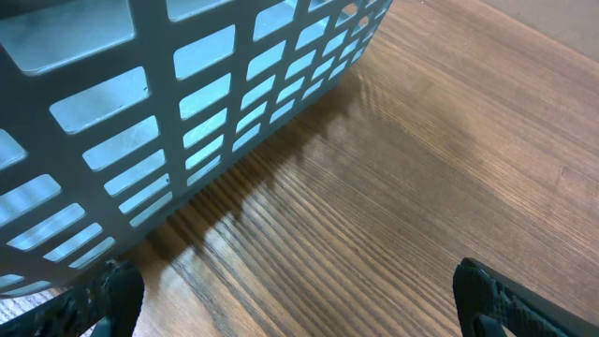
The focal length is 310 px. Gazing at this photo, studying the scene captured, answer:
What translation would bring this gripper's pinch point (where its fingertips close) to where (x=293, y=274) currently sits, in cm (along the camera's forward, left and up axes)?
(12.0, 0.4, -4.1)

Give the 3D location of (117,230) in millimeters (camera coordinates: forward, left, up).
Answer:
(167, 102, -34)

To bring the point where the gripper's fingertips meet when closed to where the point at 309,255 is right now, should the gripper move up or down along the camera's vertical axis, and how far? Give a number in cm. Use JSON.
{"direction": "down", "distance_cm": 3.0}

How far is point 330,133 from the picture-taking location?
29.1 centimetres

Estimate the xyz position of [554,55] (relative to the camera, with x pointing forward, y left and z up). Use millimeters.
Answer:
(454, -383, 171)

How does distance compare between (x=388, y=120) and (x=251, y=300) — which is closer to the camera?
(x=251, y=300)

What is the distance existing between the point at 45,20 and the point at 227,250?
289 millimetres

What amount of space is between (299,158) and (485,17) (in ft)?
1.424

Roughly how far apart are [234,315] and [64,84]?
0.543 feet

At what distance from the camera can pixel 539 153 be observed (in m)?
0.330

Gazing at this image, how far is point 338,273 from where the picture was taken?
0.221m

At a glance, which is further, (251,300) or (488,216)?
(488,216)

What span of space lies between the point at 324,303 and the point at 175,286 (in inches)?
3.93

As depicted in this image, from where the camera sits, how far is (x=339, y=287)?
21.6 centimetres

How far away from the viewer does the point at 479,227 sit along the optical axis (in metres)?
0.264

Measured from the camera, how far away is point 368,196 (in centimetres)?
26.1

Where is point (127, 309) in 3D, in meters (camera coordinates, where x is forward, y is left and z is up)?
(0.086, 0.049, -0.040)

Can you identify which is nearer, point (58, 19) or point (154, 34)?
point (154, 34)

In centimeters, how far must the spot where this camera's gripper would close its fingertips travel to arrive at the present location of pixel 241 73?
9.3

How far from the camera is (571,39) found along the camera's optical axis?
0.473 meters

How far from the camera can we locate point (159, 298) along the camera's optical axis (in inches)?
7.58

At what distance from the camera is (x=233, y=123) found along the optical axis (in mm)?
177

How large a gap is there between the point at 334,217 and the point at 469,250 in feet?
0.381

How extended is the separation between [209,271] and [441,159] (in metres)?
0.235

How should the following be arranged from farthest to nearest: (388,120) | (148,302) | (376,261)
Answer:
(388,120) > (376,261) > (148,302)

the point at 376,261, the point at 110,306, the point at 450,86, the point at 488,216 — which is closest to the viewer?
the point at 110,306

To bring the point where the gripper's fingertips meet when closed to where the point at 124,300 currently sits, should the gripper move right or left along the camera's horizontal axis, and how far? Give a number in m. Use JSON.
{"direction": "left", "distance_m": 0.048}
